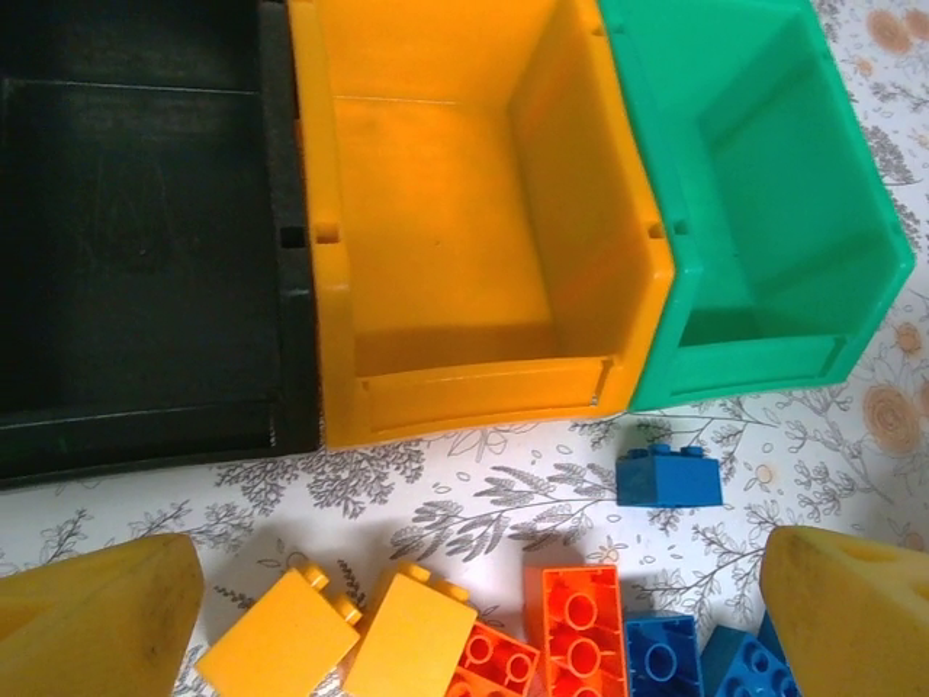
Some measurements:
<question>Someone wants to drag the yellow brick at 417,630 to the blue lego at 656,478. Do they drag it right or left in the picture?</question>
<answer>right</answer>
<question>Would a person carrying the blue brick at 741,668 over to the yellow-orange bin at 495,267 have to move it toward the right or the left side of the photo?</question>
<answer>left</answer>
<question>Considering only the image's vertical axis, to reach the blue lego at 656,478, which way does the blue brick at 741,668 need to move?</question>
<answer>up</answer>
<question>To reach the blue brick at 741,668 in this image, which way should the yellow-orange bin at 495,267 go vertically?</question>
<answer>down</answer>
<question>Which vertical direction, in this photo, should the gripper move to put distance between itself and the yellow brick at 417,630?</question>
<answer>up</answer>
